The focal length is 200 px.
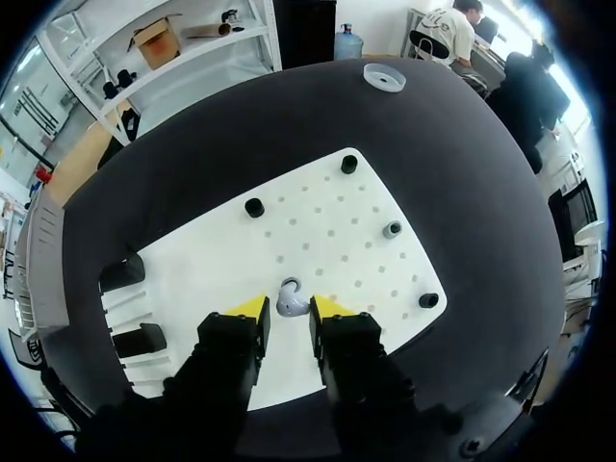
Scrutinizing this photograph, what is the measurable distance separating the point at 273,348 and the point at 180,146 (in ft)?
0.708

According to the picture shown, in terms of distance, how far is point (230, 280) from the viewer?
0.135 metres

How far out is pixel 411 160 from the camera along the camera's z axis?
0.167 m

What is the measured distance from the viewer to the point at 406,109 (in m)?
0.192

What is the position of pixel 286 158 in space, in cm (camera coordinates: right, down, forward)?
(-0.9, -5.8, 17.2)

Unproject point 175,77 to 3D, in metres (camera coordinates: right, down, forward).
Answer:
(-0.955, -1.168, 1.081)

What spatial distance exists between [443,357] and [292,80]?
34.0cm

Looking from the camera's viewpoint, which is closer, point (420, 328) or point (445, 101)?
point (420, 328)

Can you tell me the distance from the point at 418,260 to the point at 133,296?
241mm

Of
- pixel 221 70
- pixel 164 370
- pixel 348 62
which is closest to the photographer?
pixel 164 370

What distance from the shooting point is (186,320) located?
125 mm

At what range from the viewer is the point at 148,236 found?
156mm

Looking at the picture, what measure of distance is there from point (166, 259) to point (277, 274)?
3.69 inches

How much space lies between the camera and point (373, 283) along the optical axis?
0.129m

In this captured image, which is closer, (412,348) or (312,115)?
(412,348)

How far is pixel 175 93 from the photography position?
115.7cm

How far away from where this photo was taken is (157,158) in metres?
0.187

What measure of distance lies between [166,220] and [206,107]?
15.2 centimetres

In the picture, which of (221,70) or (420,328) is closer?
(420,328)

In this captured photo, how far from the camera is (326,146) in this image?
175 millimetres

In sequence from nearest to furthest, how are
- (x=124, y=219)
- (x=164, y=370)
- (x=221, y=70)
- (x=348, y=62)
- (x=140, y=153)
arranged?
(x=164, y=370), (x=124, y=219), (x=140, y=153), (x=348, y=62), (x=221, y=70)

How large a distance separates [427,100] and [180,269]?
1.147 ft

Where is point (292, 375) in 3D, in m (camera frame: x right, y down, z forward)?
(-0.003, 0.104, 0.111)
